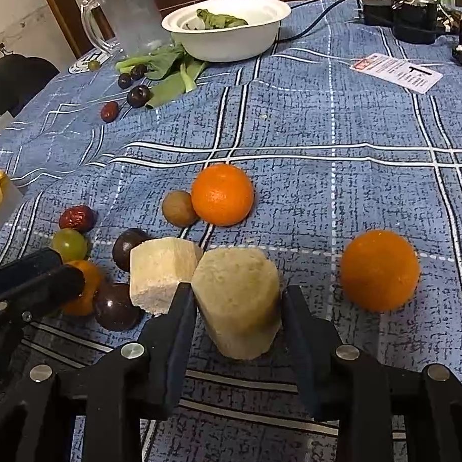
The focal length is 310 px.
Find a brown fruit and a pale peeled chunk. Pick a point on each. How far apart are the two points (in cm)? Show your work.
Brown fruit: pixel (178, 208), depth: about 17.8 cm
Pale peeled chunk: pixel (235, 282), depth: about 11.2 cm
Gap in the image plane: about 4.3 cm
Depth gap = 17.8 - 11.2 = 6.6 cm
Total distance = sqrt(gap in the image plane^2 + depth gap^2) = sqrt(4.3^2 + 6.6^2) = 7.9 cm
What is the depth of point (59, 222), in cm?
20.7
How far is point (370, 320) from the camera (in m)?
0.123
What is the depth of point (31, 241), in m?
0.211
